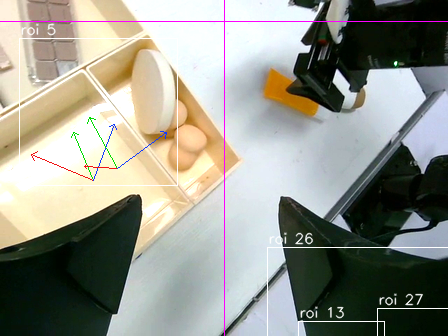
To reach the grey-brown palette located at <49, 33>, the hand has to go left.
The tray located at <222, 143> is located 16.8 centimetres from the end effector's fingertips.
